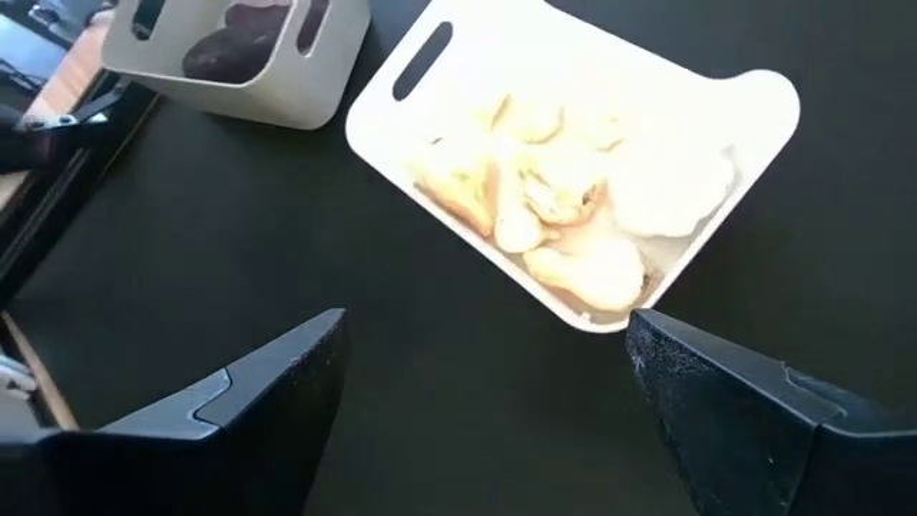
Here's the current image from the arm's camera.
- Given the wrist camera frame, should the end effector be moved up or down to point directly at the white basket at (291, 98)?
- up
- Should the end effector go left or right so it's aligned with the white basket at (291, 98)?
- left
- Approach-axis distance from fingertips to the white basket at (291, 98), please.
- 28.6 centimetres
